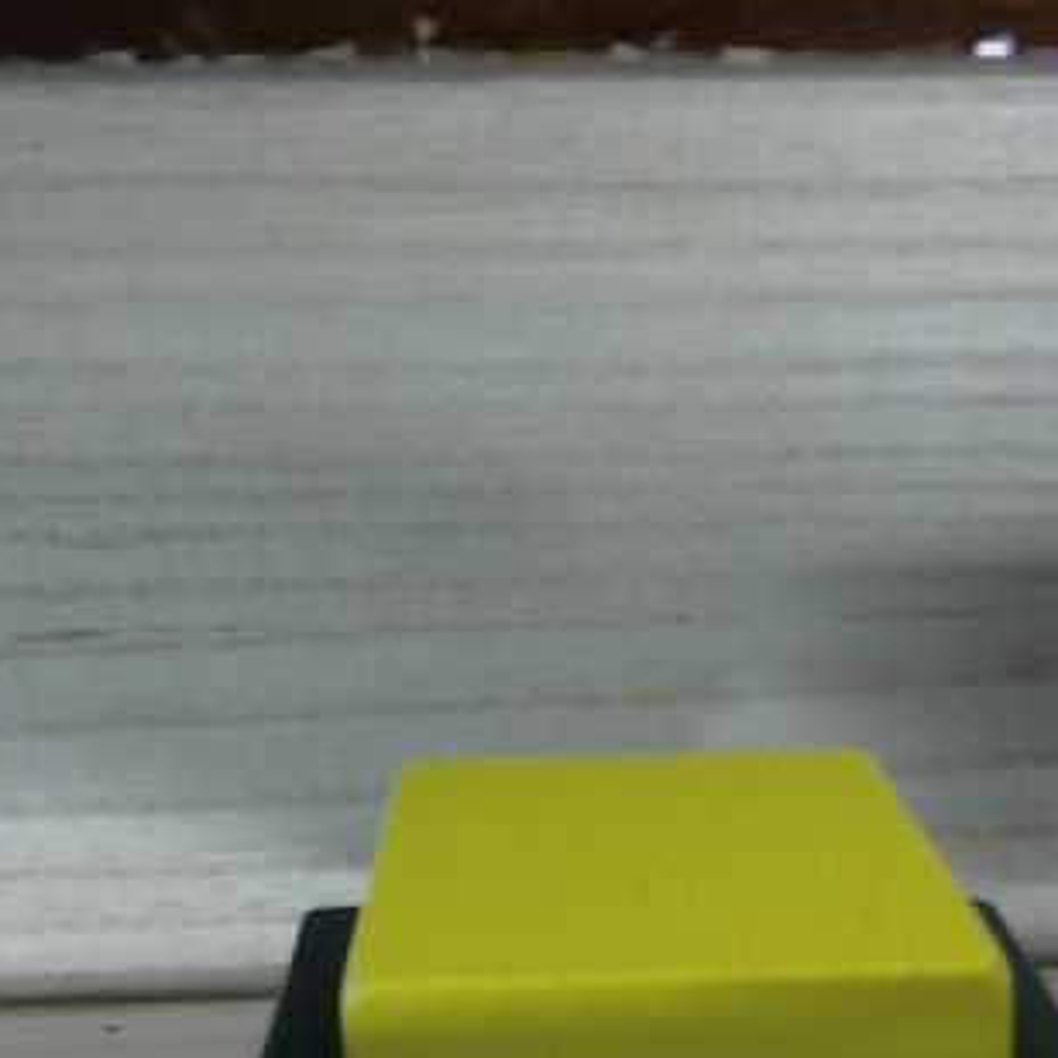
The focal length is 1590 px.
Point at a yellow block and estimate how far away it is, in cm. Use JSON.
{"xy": [668, 994], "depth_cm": 11.4}
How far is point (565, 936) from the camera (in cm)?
12.0
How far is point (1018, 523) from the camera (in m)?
0.171
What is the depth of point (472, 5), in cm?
12.9
